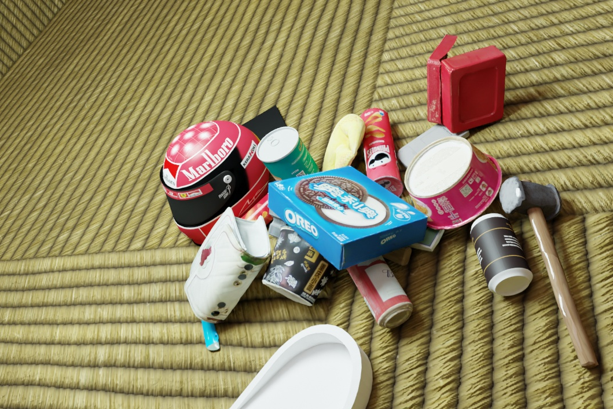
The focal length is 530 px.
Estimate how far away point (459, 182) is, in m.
0.93
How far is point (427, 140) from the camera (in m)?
1.13
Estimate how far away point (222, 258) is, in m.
0.99
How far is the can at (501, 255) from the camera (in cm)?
88.0
